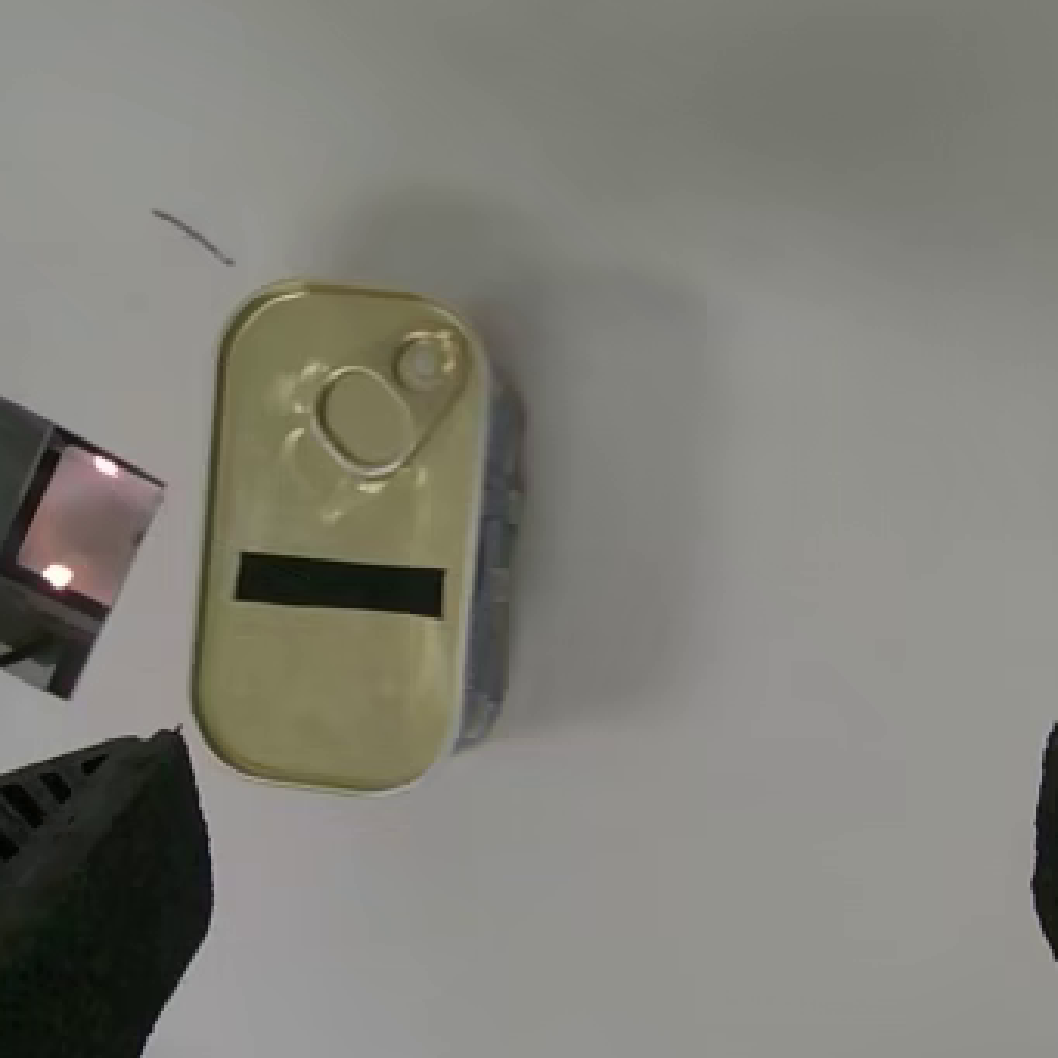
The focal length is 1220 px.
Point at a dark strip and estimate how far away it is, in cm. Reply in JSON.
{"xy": [268, 578], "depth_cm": 24.5}
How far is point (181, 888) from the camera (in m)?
0.110
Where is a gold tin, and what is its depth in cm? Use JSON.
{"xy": [367, 439], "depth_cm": 24.3}
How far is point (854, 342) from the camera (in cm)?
28.3
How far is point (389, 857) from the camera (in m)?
0.294
